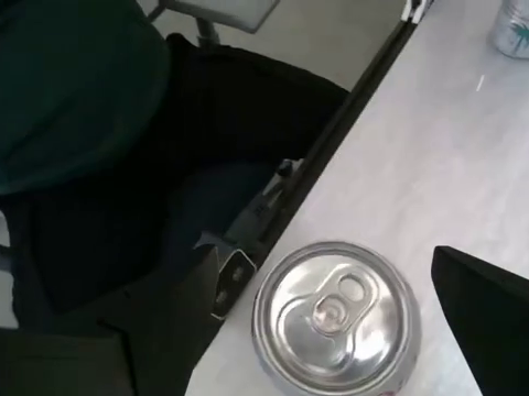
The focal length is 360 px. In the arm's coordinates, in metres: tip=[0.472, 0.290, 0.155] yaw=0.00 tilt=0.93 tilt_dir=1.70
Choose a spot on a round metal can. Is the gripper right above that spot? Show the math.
Round metal can: pixel (337, 333)
Going straight down, the gripper lands at: (345, 341)
Offset right in the image ~ -0.004 m
Offset up in the image ~ 0.005 m
Image right, in the arm's axes = (cos(yaw), sin(yaw)) = (cos(0.00), sin(0.00)) = (1.000, 0.000)
Image up, in the arm's axes = (-sin(yaw), cos(yaw)) = (0.000, 1.000)
Move = offset right * image right + offset up * image up = -0.004 * (1.000, 0.000) + 0.005 * (0.000, 1.000) = (-0.004, 0.005) m
New position = tip + move = (0.472, 0.290) + (-0.004, 0.005) = (0.468, 0.295) m
Length of the move = sqrt((-0.004)**2 + 0.005**2) = 0.006 m
Lined up (within 0.02 m)? 0.006 < 0.02, so yes
